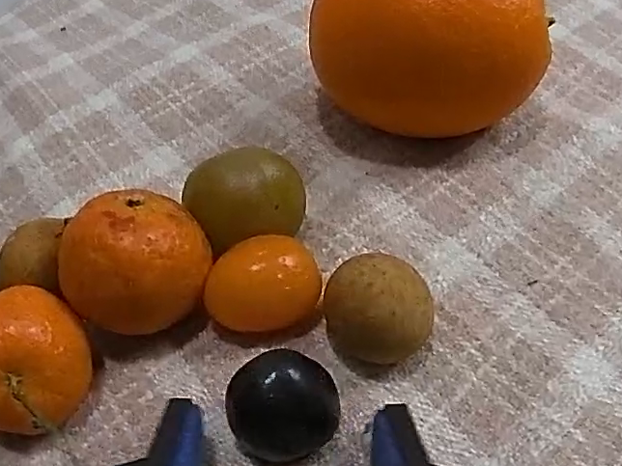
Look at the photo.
In camera coordinates, the small brown round fruit at [376, 306] has a depth of thirteen centimetres.
To fit around the large speckled orange at [134, 258], the fingers should spread four centimetres.
In camera coordinates, the large speckled orange at [134, 258] has a depth of thirteen centimetres.
